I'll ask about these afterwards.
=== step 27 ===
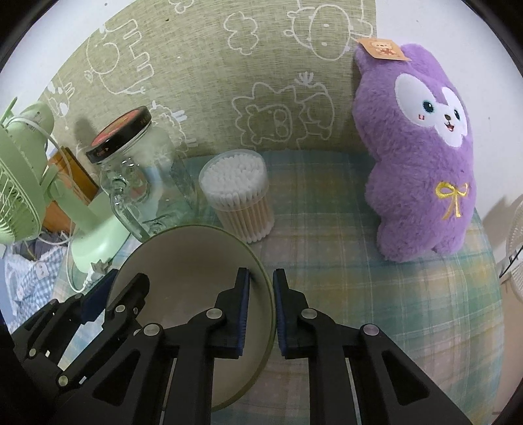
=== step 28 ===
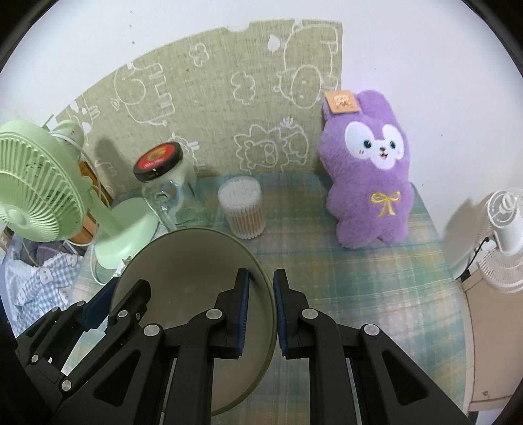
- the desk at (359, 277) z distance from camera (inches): 9.1
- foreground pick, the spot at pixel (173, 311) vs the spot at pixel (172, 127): spot at pixel (173, 311)
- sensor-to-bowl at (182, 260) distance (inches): 5.5
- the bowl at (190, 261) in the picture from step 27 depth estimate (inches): 5.4
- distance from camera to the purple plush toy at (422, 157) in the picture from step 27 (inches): 4.2
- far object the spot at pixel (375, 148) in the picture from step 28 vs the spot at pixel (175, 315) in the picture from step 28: spot at pixel (375, 148) in the picture from step 28
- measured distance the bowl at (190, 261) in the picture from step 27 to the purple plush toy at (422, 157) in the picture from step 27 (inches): 7.4
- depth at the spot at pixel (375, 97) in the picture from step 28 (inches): 8.2
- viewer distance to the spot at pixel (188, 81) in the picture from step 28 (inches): 9.1
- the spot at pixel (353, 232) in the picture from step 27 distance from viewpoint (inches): 7.3
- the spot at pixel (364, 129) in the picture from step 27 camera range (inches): 5.7
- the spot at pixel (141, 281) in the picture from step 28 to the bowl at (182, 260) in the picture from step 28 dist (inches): 1.5
